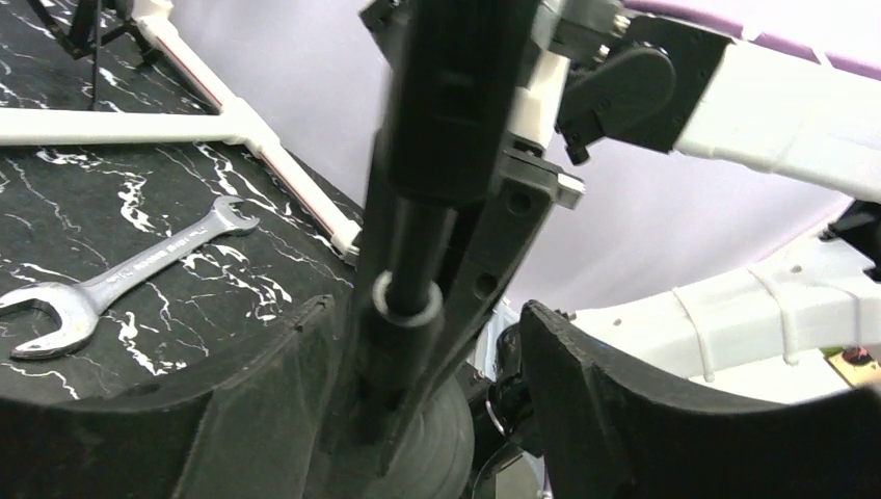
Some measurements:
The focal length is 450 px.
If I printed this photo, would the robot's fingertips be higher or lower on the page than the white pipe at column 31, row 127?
lower
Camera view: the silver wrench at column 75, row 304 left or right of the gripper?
left
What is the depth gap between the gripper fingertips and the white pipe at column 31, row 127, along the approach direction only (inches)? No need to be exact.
7
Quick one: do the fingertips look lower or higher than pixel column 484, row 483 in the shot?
higher
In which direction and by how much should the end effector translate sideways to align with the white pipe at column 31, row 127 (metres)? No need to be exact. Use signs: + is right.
-0.28
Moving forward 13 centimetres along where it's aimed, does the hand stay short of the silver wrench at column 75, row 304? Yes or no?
no
